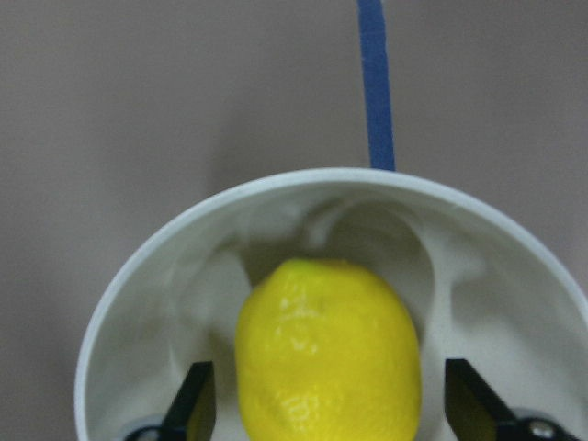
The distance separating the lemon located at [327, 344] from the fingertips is 1 in.
